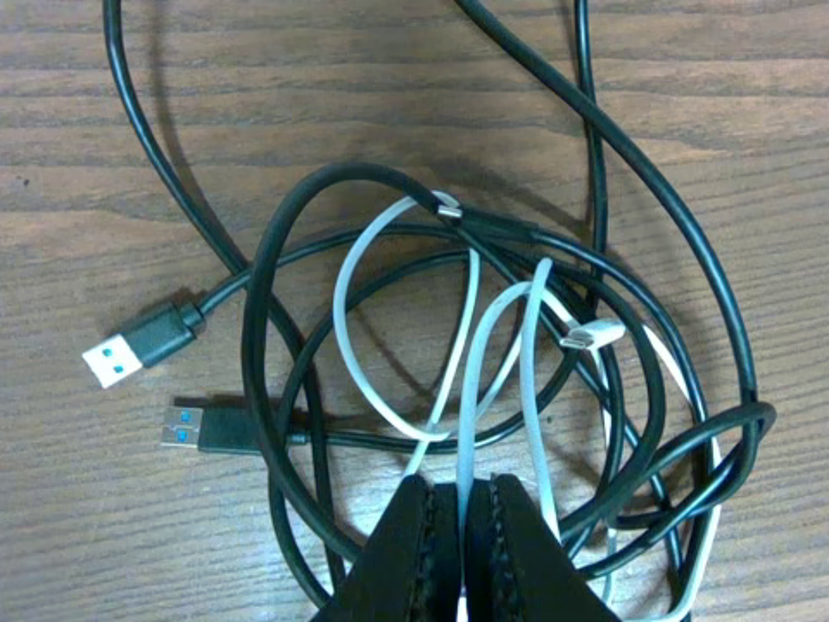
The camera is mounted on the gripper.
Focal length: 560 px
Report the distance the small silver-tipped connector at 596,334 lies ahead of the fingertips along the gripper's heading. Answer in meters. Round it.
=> 0.08 m
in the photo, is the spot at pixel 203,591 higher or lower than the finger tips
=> Lower
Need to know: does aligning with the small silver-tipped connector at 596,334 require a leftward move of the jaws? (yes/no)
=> No
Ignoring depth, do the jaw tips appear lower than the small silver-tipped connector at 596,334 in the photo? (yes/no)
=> Yes
